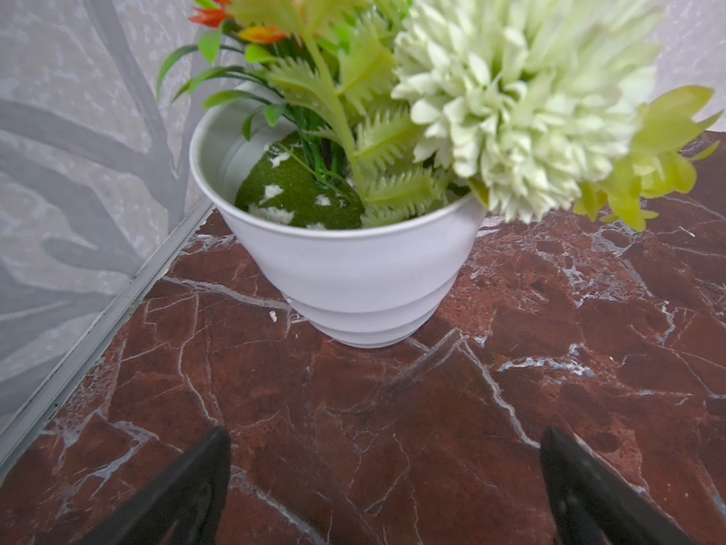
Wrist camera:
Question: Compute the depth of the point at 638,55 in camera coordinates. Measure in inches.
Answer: Close to 2.3 inches.

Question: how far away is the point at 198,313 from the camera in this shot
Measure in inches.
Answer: 8.7 inches or so.

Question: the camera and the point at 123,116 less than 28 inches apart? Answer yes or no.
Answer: Yes.

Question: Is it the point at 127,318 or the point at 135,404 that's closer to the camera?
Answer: I'd say the point at 135,404.

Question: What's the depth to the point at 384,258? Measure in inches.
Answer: 3.8 inches from the camera.

